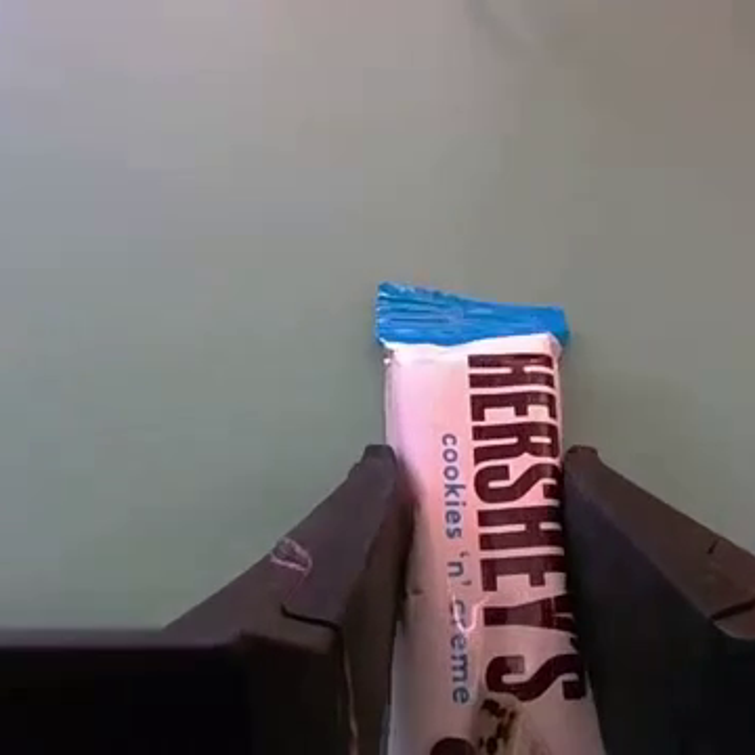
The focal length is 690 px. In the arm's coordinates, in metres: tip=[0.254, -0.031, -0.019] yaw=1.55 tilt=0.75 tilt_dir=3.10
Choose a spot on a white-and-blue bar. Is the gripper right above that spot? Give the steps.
White-and-blue bar: at (498, 533)
Going straight down, the gripper lands at: (493, 493)
Gap right in the picture: about 0.001 m
Gap up in the picture: about -0.006 m
Picture right, in the arm's axes = (cos(yaw), sin(yaw)) = (cos(1.55), sin(1.55)) = (0.021, 1.000)
Picture up, in the arm's axes = (-sin(yaw), cos(yaw)) = (-1.000, 0.021)
Move = gap right * picture right + gap up * picture up = 0.001 * (0.021, 1.000) + (-0.006) * (-1.000, 0.021) = (0.006, 0.001) m
Goal = tip + move = (0.254, -0.031) + (0.006, 0.001) = (0.260, -0.030) m
Distance to move = sqrt(0.006^2 + 0.001^2) = 0.006 m
Lined up (within 0.02 m)? 0.006 < 0.02, so yes
